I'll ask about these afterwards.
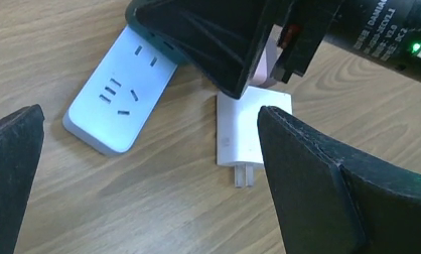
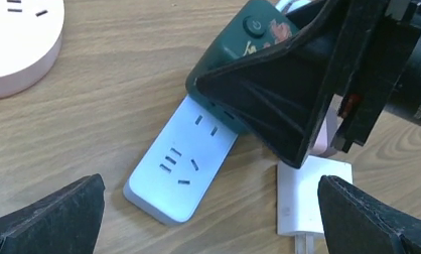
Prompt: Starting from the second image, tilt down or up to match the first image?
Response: down

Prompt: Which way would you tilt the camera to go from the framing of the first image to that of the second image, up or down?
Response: up

